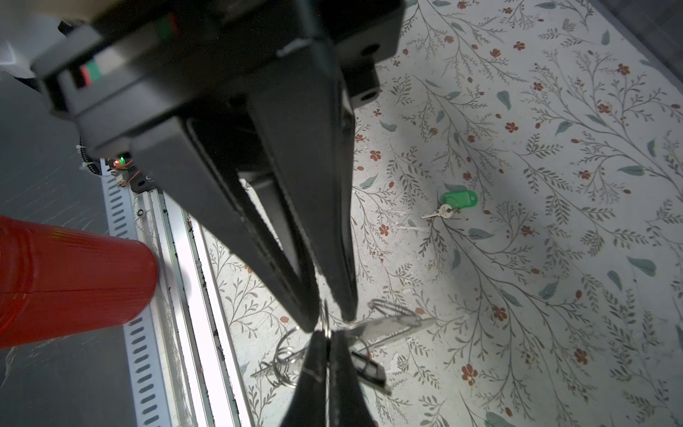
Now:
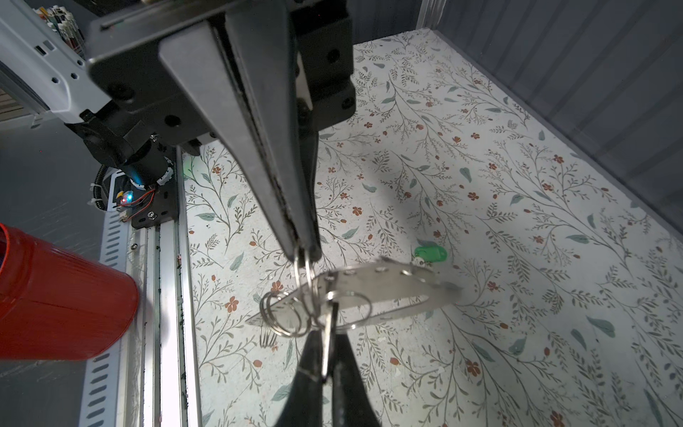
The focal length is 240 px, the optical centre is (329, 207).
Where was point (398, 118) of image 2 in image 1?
[422, 29]
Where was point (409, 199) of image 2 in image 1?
[435, 136]
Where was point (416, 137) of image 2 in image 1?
[444, 54]
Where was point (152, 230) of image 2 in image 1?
[154, 193]
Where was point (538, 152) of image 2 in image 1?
[598, 62]
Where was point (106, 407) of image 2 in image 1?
[151, 363]
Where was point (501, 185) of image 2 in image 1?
[547, 110]
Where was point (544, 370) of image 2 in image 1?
[574, 312]
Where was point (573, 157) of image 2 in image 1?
[643, 65]
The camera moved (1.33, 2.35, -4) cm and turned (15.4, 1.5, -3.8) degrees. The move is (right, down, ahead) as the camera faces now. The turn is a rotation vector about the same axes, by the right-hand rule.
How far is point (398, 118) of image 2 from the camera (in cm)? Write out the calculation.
Match in image 1: (422, 29)
Lens distortion: small, but non-square pixels can throw off triangulation
Estimated depth: about 51.0 cm
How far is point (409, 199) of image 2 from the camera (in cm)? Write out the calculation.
Match in image 1: (435, 136)
Lens distortion: small
Without the rotation = (435, 136) rotated by (-15.4, -1.5, 3.8) degrees = (426, 209)
Disparity in x = 426 - 409 = 17 px
Pixels from centre = 426 - 329 = 97 px
Depth = (focal length * move right - pixels from centre * move ahead) / disparity = (240 * 1.33 - 97 * (-4)) / 17 = (319.2 - (-388)) / 17 = 707.2 / 17 = 41.6 cm
